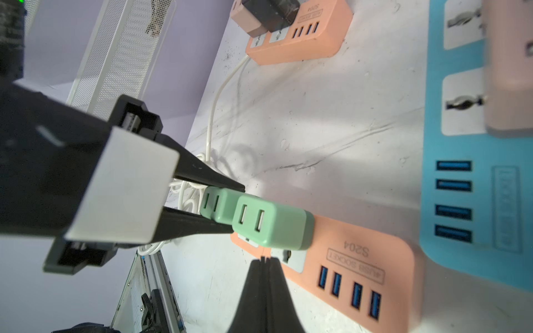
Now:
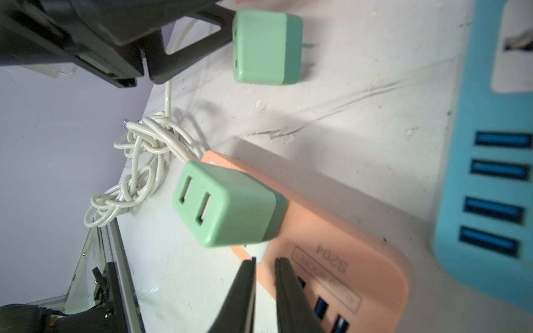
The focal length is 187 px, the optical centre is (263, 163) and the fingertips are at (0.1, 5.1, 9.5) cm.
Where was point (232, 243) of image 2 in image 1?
[281, 245]
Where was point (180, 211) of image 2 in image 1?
[240, 229]
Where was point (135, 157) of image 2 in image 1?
[181, 191]
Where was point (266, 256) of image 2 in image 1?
[306, 262]
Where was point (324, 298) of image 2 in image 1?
[358, 281]
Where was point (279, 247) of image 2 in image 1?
[315, 253]
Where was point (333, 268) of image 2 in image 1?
[359, 255]
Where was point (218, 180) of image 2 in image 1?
[266, 200]
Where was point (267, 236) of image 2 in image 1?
[303, 245]
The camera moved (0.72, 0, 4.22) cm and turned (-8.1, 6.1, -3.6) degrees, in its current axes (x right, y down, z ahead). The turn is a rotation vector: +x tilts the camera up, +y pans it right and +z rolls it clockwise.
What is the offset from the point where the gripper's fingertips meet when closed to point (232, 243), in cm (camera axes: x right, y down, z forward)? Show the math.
In image 1: (281, 245)
Lens distortion: small, but non-square pixels can throw off triangulation
Depth ≈ 8.4 cm
Right of the camera ≈ -1.4 cm
Down from the camera ≈ 3.3 cm
Offset = (right, down, depth) - fingertips = (-1.4, 3.3, 8.4) - (0.1, 5.1, 9.5) = (-1.5, -1.8, -1.1) cm
Between the fingers? no
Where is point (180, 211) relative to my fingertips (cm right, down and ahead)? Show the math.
In image 1: (240, 229)
Lens distortion: small
Corrected for the turn = (240, 229) rotated by (8.1, -6.1, 3.6) degrees = (217, 199)
Parallax in x = 217 - 180 = 37 px
Pixels from centre = 217 - 263 = -46 px
Depth = (focal length · move right - pixels from centre · move ahead) / parallax = (187 · 0.72 - (-46) · 4.22) / 37 = (134.64 - (-194.12)) / 37 = 328.76 / 37 = 8.9 cm
Right of the camera = (x - centre x) · depth / focal length = (180 - 263) · 8.9 / 187 = -4.0 cm
Down from the camera = (y - centre y) · depth / focal length = (211 - 163) · 8.9 / 187 = 2.3 cm
Offset = (right, down, depth) - fingertips = (-4.0, 2.3, 8.9) - (0.1, 5.1, 9.5) = (-4.1, -2.8, -0.6) cm
Between the fingers? no
